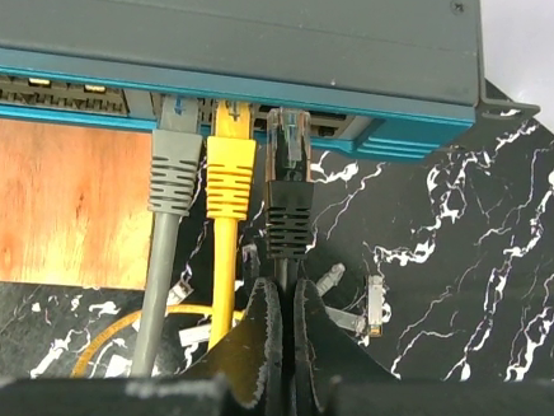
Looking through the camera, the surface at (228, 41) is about 13.0cm away.
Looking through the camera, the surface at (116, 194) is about 42.2cm away.
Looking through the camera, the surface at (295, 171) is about 13.6cm away.
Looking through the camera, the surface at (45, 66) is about 12.2cm away.
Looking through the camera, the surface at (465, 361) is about 47.0cm away.
